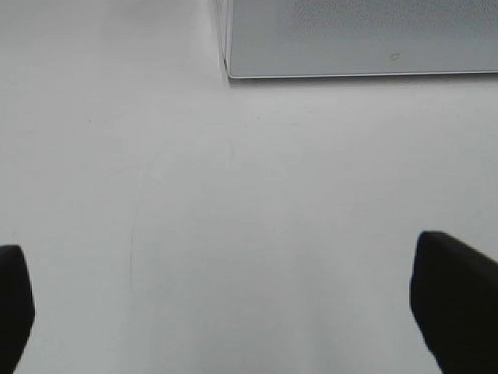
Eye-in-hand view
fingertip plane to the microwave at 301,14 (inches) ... 15.3
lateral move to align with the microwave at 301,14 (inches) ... right 3.1
